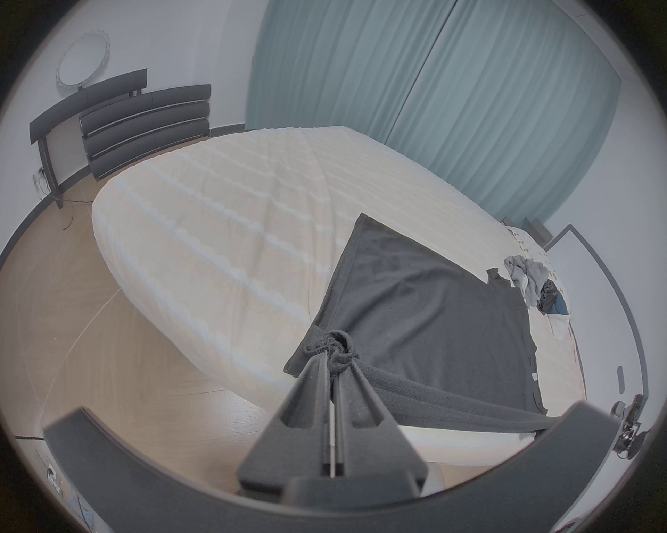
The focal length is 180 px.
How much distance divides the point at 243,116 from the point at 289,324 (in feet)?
7.963

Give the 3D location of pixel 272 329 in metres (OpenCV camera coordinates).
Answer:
(-0.065, 0.068, 0.185)

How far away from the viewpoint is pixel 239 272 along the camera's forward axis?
8.20 inches

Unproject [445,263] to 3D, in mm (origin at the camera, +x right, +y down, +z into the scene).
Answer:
(250, -8, 357)

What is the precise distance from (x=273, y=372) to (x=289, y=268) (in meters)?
0.130

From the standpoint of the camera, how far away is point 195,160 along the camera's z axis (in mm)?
319

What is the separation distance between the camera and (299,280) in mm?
231

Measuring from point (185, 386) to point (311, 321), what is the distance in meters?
0.530

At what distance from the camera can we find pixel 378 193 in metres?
0.475

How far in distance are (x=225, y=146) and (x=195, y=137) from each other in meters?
1.639

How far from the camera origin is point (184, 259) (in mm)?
191

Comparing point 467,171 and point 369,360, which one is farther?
point 467,171

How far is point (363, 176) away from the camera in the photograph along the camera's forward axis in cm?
52.1

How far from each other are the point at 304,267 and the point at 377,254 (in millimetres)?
128

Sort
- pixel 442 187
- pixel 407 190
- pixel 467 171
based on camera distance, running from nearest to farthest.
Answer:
pixel 407 190 < pixel 442 187 < pixel 467 171

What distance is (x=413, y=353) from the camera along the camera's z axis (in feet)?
0.693

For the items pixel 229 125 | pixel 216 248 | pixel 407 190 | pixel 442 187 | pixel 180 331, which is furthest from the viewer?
pixel 229 125

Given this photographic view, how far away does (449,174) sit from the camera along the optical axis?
1231mm

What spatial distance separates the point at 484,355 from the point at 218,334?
41.3cm

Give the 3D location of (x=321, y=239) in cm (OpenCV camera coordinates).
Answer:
(-1.9, -4.4, 28.6)

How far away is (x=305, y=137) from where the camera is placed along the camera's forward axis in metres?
0.612

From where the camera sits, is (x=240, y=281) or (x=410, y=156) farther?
(x=410, y=156)

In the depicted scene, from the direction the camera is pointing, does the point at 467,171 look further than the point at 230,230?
Yes
